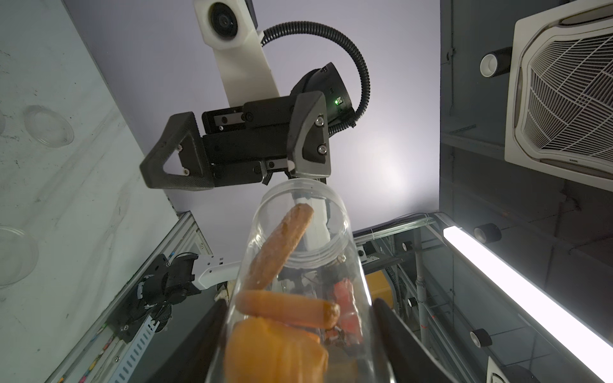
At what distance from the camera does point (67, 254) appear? around 392 millimetres
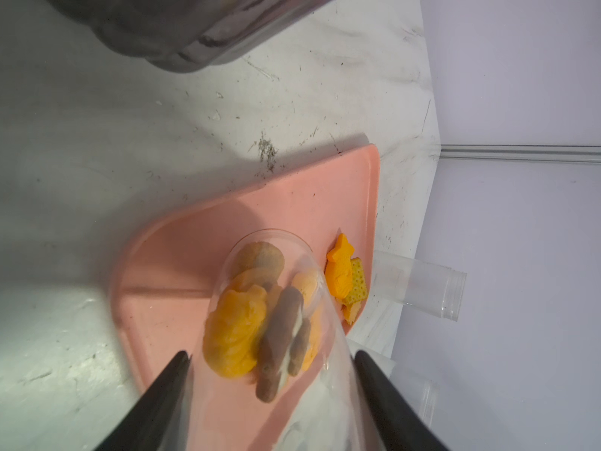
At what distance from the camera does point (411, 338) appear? around 787 millimetres
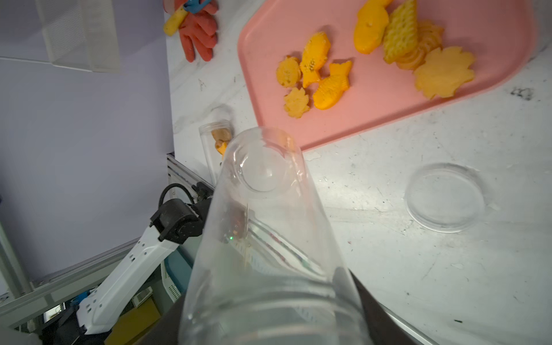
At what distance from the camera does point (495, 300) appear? around 204 millimetres
